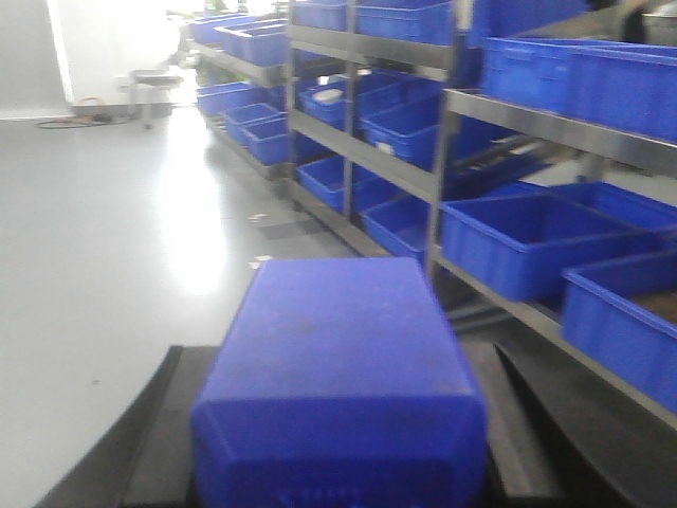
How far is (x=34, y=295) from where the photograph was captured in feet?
6.47

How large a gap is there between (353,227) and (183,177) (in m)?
1.39

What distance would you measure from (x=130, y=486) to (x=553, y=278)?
147.8cm

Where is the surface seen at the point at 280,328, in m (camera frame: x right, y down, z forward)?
(-0.010, 0.017, 0.096)

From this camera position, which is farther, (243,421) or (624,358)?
(624,358)

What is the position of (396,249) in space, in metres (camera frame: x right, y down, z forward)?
(0.235, 0.054, 2.083)

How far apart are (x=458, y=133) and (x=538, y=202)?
36.4 cm

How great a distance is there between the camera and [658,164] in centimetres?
106.6

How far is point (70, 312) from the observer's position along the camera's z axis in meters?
1.88

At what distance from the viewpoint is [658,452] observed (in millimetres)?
1384

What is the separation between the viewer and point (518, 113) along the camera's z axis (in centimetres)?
139.9

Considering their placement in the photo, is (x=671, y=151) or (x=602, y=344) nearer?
(x=671, y=151)

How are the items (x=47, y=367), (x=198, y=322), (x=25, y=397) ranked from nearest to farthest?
(x=25, y=397) < (x=47, y=367) < (x=198, y=322)

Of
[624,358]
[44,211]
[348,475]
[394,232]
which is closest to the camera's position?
[348,475]

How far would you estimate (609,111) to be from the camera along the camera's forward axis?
1.20 m

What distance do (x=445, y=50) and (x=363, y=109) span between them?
0.71m

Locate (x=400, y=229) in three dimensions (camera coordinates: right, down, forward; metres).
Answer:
(0.274, -0.029, 2.264)

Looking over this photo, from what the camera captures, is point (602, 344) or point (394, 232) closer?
point (602, 344)

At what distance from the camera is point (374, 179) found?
2.40 metres

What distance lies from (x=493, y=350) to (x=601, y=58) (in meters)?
1.30

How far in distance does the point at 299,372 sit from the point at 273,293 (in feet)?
0.09

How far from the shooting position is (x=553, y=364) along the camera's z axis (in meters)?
1.72

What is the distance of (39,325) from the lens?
1.80 m
